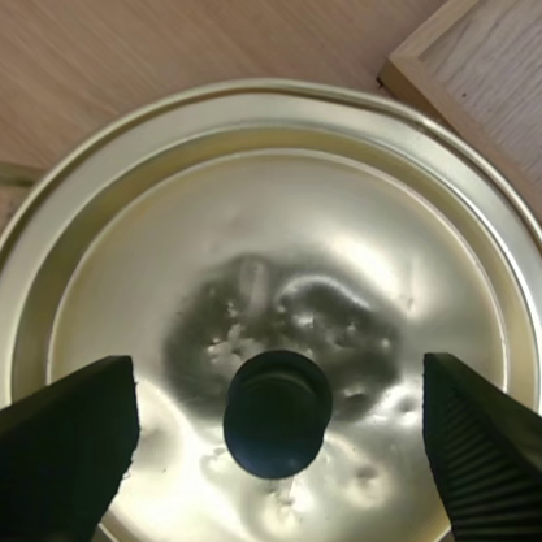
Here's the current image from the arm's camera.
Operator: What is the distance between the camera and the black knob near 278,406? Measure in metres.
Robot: Measured from the camera, the black knob near 278,406 is 0.113 metres away.
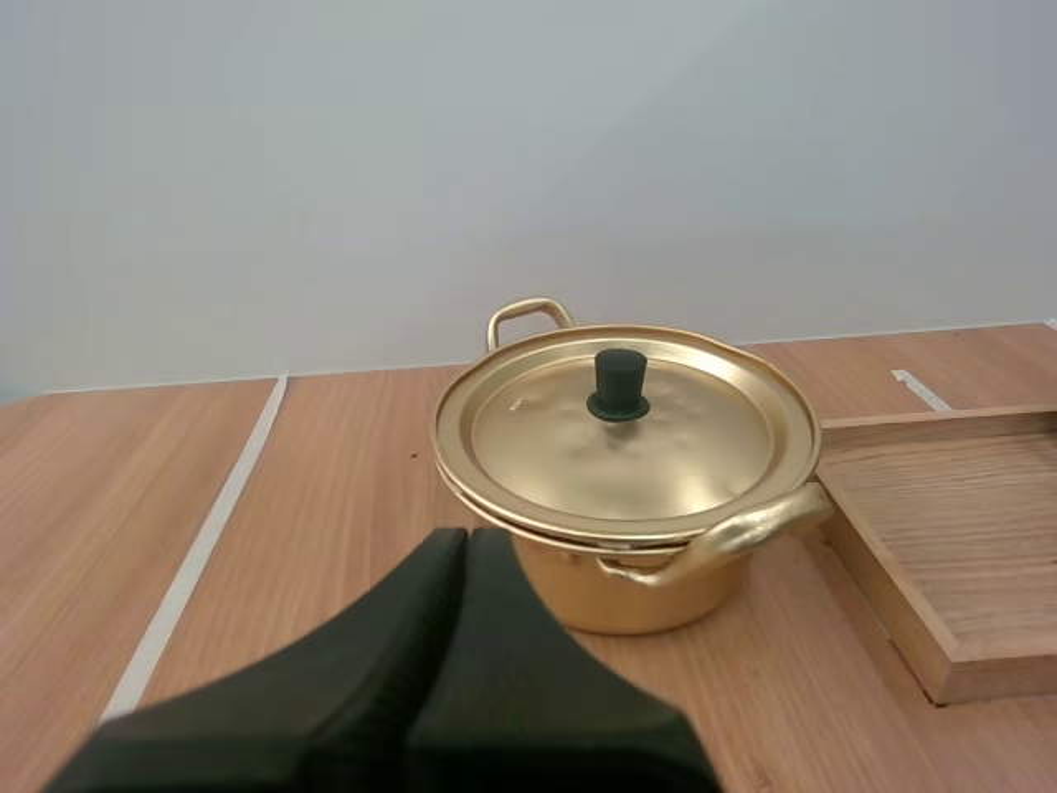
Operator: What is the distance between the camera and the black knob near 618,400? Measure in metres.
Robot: Measured from the camera, the black knob near 618,400 is 0.276 metres away.
